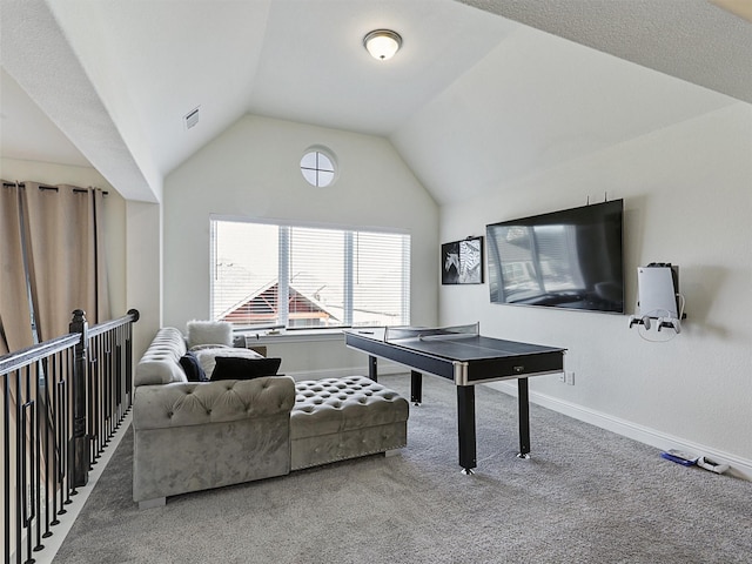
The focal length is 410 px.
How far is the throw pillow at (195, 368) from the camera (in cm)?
262.9
